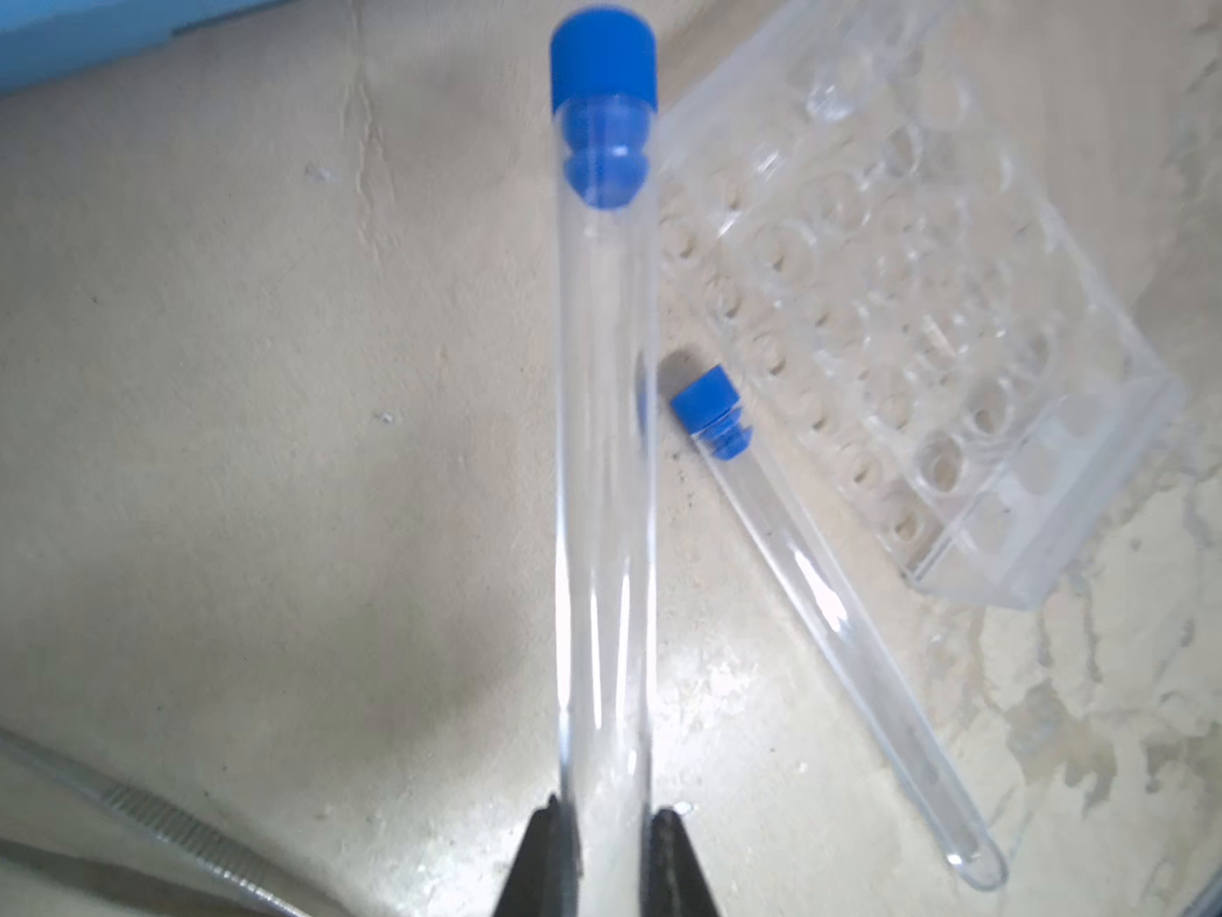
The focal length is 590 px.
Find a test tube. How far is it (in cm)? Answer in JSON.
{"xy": [765, 502], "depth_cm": 16.2}
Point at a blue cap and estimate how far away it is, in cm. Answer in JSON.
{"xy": [708, 404], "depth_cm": 14.7}
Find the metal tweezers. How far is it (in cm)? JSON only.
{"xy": [286, 913], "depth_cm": 13.1}
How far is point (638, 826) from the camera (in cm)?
8.7
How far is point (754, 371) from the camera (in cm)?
16.2
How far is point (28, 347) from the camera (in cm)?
12.1
